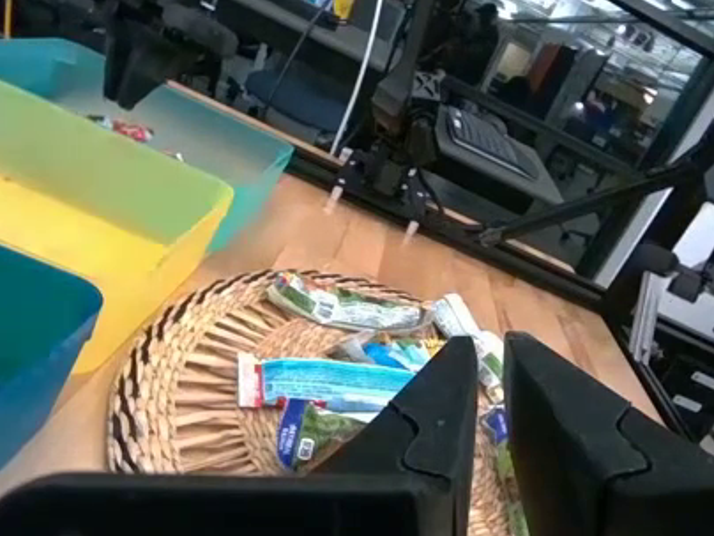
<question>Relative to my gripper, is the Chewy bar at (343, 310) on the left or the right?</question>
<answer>The Chewy bar at (343, 310)? left.</answer>
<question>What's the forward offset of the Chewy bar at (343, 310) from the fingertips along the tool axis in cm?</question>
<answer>About 30.4 centimetres.</answer>
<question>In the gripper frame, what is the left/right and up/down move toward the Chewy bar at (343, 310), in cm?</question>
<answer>It's 7.2 centimetres to the left and 13.3 centimetres down in the gripper's frame.</answer>
